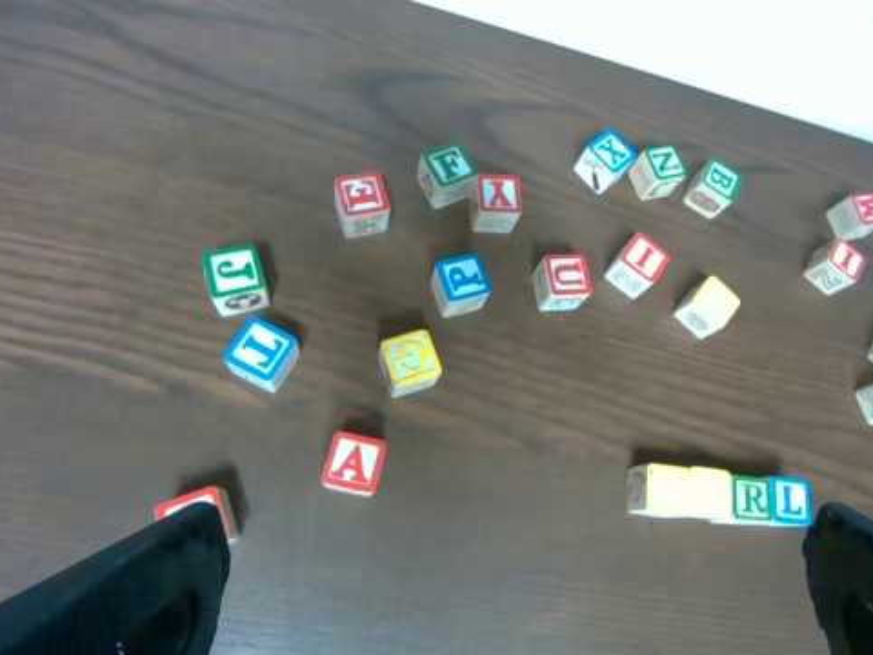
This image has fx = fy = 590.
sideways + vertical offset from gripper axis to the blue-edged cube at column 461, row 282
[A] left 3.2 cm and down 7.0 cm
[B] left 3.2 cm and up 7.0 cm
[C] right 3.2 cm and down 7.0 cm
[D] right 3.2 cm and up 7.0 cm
[A] left 3.2 cm and down 7.0 cm
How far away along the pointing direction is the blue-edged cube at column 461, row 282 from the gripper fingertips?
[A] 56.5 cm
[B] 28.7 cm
[B] 28.7 cm
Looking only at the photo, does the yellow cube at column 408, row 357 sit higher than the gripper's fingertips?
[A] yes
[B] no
[A] yes
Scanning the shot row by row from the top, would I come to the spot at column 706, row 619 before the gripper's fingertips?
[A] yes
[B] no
[B] no
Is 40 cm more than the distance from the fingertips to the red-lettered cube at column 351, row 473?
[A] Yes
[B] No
[A] Yes
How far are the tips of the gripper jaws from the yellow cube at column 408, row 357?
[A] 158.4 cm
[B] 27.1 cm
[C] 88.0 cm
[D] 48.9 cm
[B] 27.1 cm
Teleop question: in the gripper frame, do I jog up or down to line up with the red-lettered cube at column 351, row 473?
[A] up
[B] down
[B] down
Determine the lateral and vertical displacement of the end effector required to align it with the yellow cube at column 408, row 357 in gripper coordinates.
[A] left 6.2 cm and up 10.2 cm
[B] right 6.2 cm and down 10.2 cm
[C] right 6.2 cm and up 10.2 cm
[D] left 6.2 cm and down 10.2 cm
[D] left 6.2 cm and down 10.2 cm
